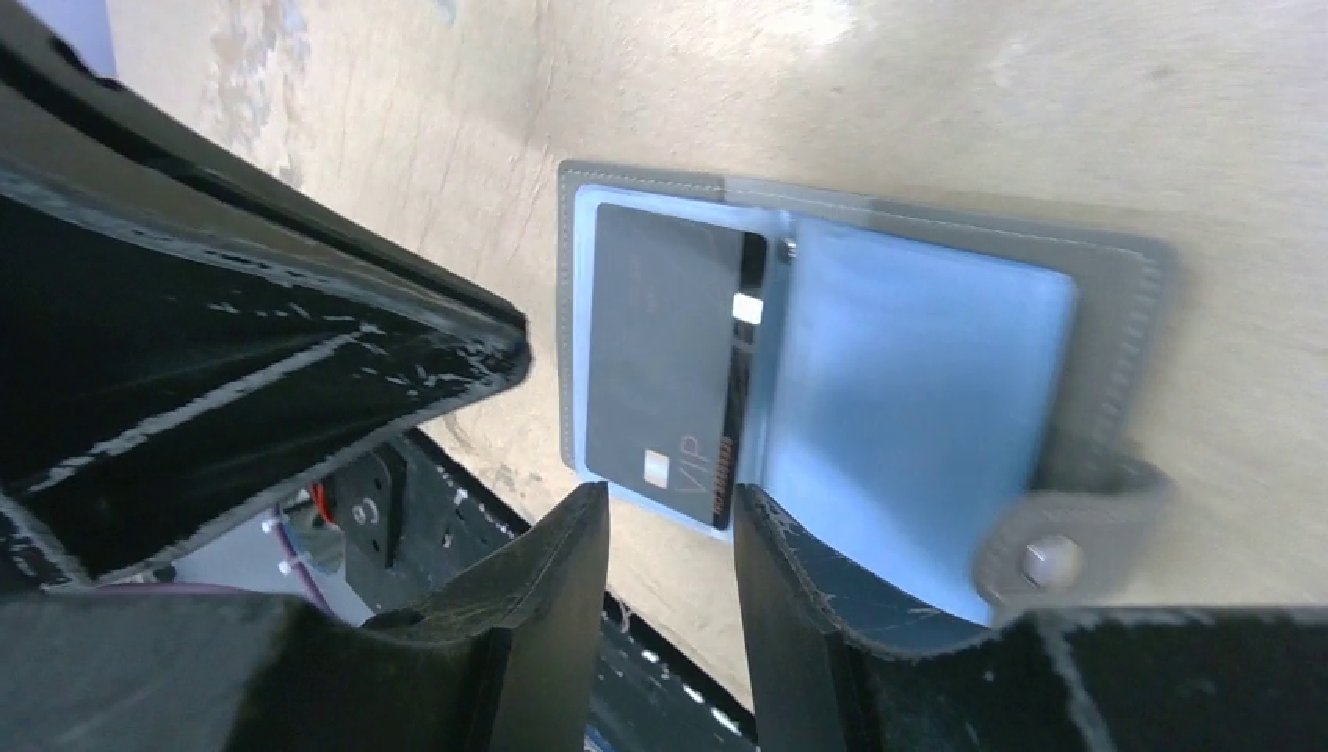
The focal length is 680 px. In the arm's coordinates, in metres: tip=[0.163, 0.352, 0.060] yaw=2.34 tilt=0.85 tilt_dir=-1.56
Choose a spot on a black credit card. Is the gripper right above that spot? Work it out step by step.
Black credit card: pixel (666, 361)
Going straight down, the gripper lands at: (771, 451)
Error right in the image ≈ -0.032 m
Error up in the image ≈ 0.021 m
Image right, in the arm's axes = (cos(yaw), sin(yaw)) = (cos(2.34), sin(2.34)) = (-0.696, 0.718)
Image up, in the arm's axes = (-sin(yaw), cos(yaw)) = (-0.718, -0.696)
Move = error right × image right + error up × image up = -0.032 × (-0.696, 0.718) + 0.021 × (-0.718, -0.696) = (0.007, -0.038) m
New position = tip + move = (0.163, 0.352) + (0.007, -0.038) = (0.170, 0.314) m
Distance to move = √(0.007² + (-0.038)²) = 0.039 m
Lined up (within 0.02 m)? 0.039 ≥ 0.02, so no
